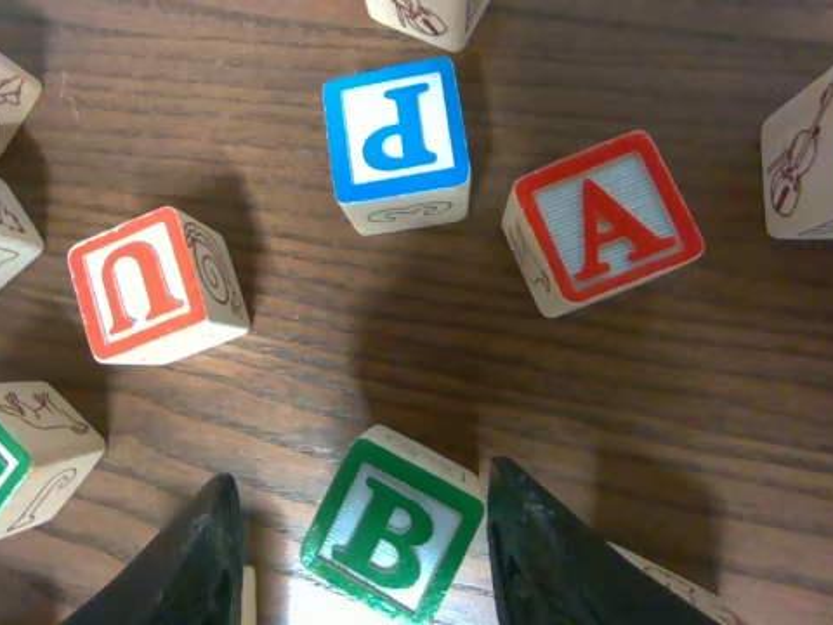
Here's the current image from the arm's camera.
Operator: How far in front of the end effector tip, along its axis, is the cube @ <603, 221>, in centimeters? A rough figure will do. Tell me briefly.
Robot: 4 cm in the pointing direction.
Operator: camera view, up or down, to get the fingers pointed at the cube @ <603, 221>
Answer in a sentence.
Robot: Move up in the image.
Operator: Compute the lateral displacement of the cube @ <603, 221> from the center of the fingertips. (in centimeters) A rough figure will do. Tell me briefly.
Robot: Estimate: 5 cm right.
